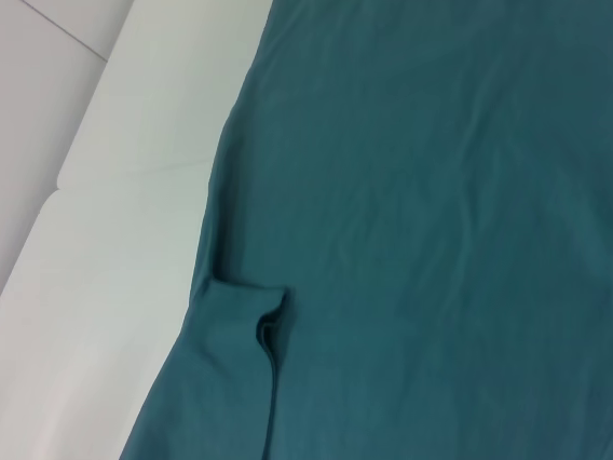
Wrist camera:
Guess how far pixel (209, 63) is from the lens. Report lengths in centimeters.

71.7 cm.

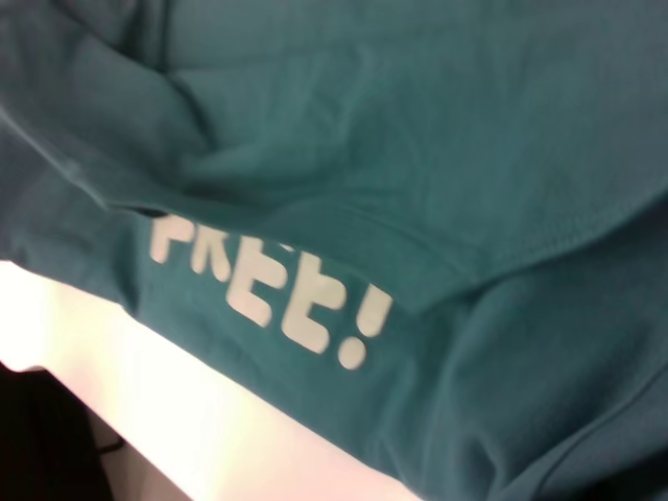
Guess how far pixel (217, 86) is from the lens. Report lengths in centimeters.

34.6 cm.

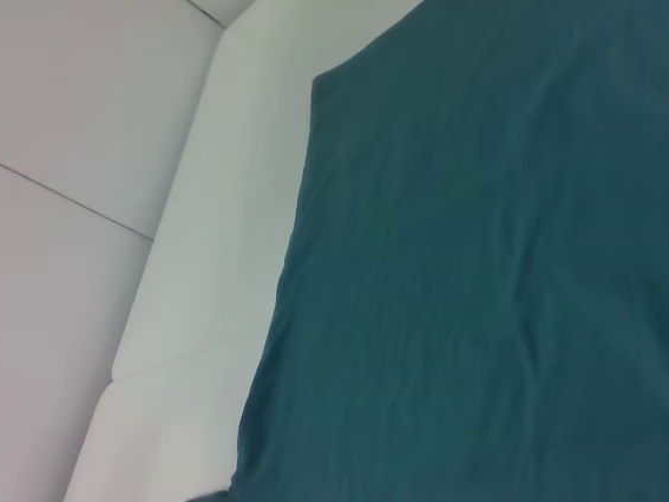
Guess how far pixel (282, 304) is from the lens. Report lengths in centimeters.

61.7 cm.

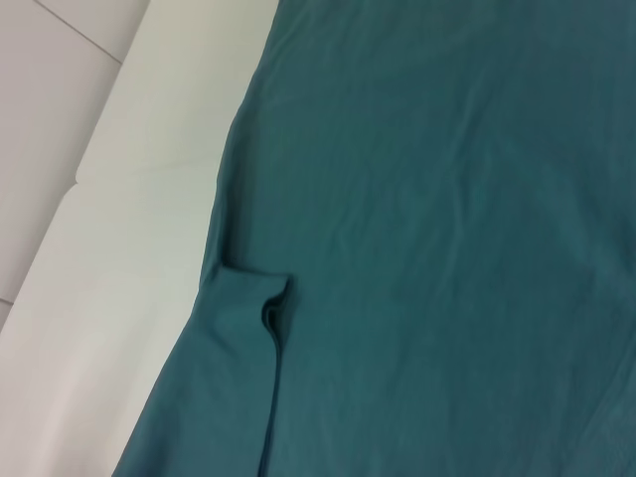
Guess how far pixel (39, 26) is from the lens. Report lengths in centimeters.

83.5 cm.

